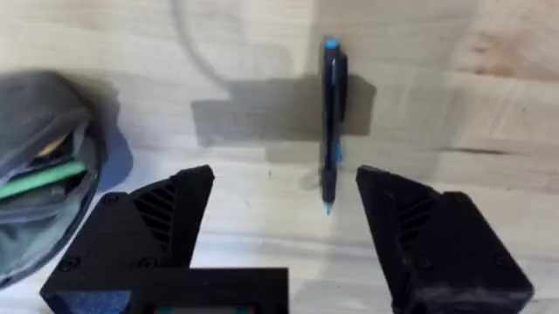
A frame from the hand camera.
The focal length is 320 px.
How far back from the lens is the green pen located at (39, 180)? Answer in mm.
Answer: Around 233 mm
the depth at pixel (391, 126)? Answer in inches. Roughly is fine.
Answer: Around 9 in
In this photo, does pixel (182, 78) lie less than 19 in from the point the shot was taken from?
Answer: Yes
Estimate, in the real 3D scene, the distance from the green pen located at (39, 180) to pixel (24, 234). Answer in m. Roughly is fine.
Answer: Around 0.04 m
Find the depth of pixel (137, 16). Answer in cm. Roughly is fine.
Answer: Around 20 cm
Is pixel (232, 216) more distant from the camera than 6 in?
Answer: Yes
